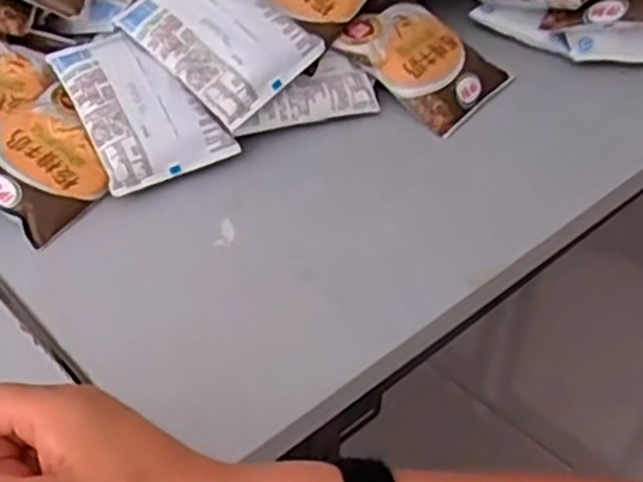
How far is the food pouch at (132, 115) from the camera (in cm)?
58.2
